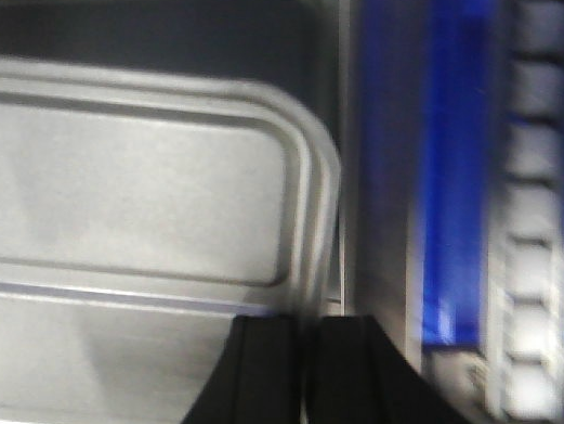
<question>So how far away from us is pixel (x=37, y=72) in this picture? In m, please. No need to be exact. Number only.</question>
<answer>0.11</answer>
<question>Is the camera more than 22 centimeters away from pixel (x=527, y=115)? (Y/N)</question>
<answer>Y</answer>
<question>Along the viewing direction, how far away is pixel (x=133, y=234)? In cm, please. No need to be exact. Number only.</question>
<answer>12</answer>
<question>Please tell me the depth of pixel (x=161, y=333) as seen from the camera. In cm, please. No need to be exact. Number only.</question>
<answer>13</answer>
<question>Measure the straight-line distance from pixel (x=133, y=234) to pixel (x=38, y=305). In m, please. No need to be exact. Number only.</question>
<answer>0.03</answer>
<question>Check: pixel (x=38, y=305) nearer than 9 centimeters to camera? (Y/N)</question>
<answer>N</answer>
